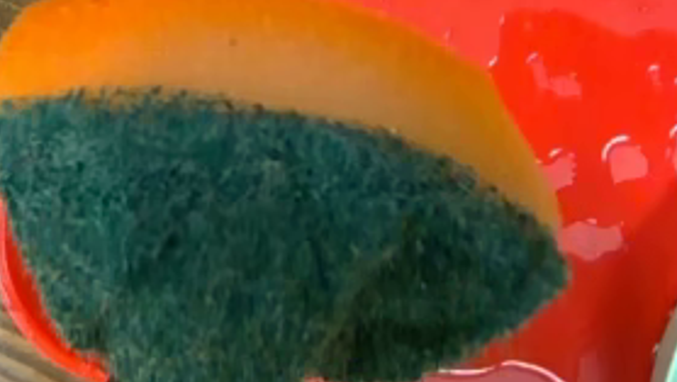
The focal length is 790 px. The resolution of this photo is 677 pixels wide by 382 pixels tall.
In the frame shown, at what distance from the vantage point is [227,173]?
6.7 cm

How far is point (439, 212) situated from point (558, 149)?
219 mm

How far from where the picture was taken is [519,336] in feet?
0.979

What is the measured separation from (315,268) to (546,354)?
0.248 metres

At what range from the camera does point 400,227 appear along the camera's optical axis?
0.240 ft

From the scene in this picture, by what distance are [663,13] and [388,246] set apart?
23.6 centimetres

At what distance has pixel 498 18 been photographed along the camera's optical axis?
267 millimetres

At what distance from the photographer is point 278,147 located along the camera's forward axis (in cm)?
6.7

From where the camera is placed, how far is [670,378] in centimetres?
30.0

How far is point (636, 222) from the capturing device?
11.60 inches

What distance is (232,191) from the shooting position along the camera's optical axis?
0.221ft

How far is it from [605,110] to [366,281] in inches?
8.90

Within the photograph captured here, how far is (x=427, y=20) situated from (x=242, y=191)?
20.6 centimetres

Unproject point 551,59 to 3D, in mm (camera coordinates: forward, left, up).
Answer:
(274, -69, 44)

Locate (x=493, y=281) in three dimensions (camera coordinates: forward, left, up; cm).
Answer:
(8.2, -1.5, -0.8)

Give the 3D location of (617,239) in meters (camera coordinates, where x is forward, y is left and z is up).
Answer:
(0.295, -0.094, -0.015)

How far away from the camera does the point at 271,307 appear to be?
70mm
